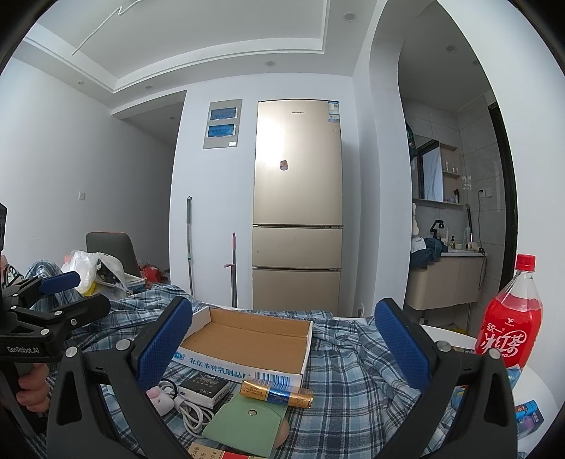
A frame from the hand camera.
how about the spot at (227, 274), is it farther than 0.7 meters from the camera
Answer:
yes
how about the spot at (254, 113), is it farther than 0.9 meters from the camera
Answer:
yes
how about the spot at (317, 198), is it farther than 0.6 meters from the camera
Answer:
yes
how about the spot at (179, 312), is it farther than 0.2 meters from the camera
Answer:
no
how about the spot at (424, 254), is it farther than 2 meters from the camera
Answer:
no
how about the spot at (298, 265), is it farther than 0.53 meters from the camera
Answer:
yes
